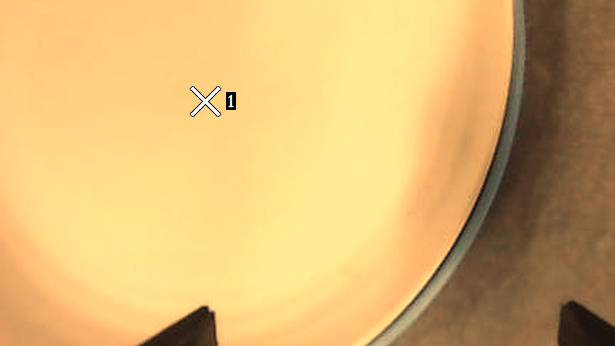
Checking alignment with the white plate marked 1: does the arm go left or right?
left
